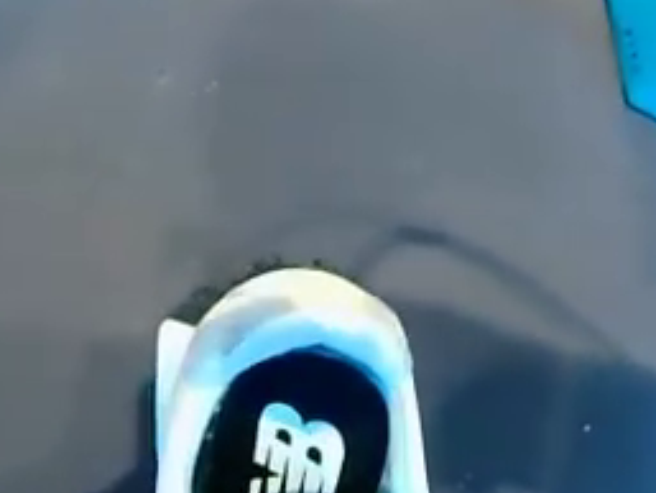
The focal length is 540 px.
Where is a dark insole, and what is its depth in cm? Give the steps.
Pixel: (299, 425)
Opposite edges: (196, 471), (385, 416)
Apparent size = √((385 − 196)² + (471 − 416)²) = 197 px
True size ≈ 6.0 cm
Depth = focal length × true size ÷ apparent size = 540 × 6.0 ÷ 197 = 16.4 cm
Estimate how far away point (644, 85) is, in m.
0.332
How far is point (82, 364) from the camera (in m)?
0.223
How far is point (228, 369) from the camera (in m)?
0.142
